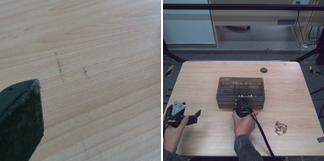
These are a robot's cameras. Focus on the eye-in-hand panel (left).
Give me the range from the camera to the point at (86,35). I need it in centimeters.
Roughly 25.9 centimeters.
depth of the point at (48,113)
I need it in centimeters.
Roughly 20.4 centimeters.
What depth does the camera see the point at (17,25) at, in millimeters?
Roughly 294 millimeters.
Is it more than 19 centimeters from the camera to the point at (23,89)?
Nope.
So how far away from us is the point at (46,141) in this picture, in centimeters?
Roughly 18.8 centimeters.
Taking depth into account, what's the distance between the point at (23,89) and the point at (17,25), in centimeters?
Roughly 21.9 centimeters.
